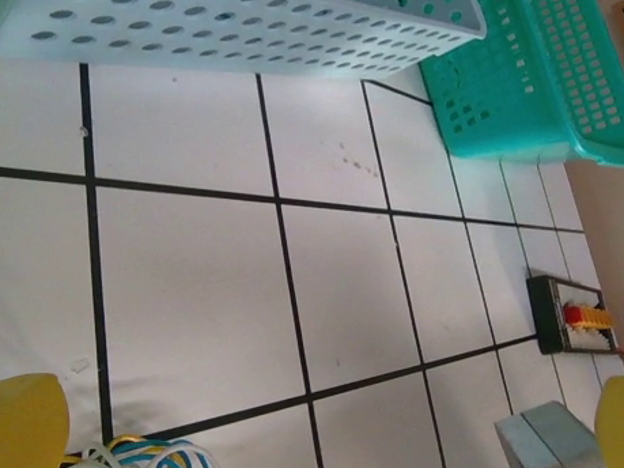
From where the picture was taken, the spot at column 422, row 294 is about 0.356 m away.
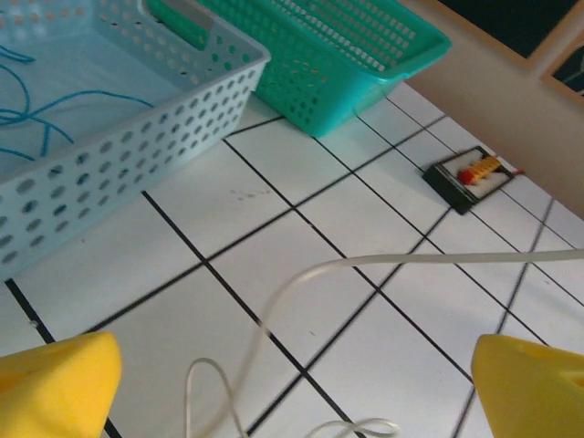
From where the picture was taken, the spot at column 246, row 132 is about 0.363 m away.
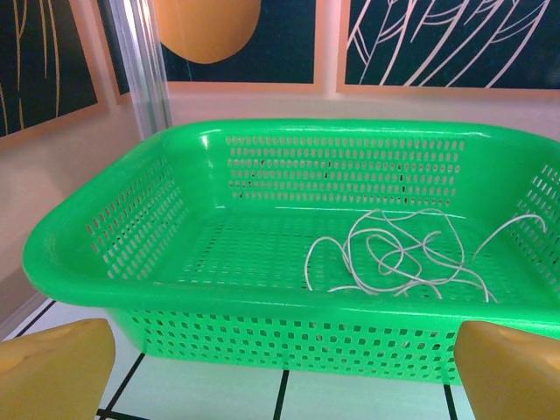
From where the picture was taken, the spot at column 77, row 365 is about 0.079 m away.
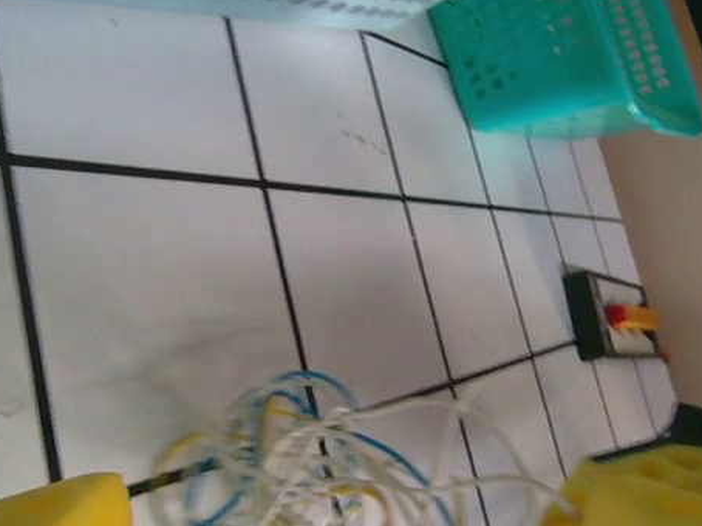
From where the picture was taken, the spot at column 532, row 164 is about 0.481 m away.
